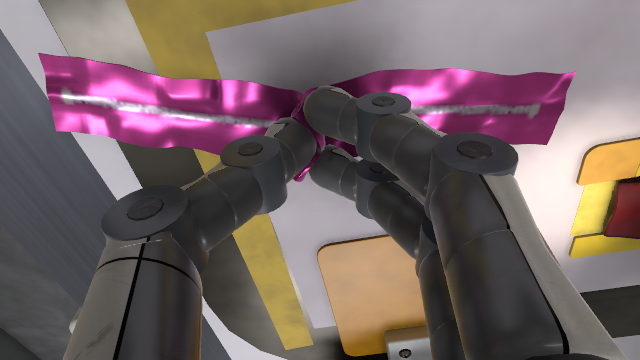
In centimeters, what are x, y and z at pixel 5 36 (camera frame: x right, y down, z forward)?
(-11.0, -5.0, 12.2)

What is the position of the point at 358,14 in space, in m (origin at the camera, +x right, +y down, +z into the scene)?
(0.013, -0.057, 0.120)

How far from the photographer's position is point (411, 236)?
0.095 metres

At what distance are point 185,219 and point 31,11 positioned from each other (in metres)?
0.100

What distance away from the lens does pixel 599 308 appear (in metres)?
0.222

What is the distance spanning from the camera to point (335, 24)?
12.1 cm

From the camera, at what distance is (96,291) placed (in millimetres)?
65

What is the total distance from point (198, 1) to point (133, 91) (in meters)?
0.043

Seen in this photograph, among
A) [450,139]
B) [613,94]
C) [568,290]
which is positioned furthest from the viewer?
[613,94]

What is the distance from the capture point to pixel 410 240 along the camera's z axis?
96 mm

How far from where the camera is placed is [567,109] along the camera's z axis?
142 millimetres

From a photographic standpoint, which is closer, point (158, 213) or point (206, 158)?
point (158, 213)

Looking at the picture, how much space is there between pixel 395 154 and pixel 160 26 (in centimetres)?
9.3

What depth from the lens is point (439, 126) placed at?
14.2 cm

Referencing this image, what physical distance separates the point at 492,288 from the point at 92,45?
0.469ft

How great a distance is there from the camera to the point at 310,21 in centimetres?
12.0

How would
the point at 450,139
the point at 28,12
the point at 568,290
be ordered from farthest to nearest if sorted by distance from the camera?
the point at 28,12 → the point at 450,139 → the point at 568,290

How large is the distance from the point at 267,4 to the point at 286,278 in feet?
0.460

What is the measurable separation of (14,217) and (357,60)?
179 mm

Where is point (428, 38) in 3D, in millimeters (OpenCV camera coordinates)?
(39, -51, 125)

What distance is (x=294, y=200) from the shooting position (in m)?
0.166

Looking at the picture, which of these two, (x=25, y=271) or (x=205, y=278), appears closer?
(x=205, y=278)

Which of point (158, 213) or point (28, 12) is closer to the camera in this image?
point (158, 213)
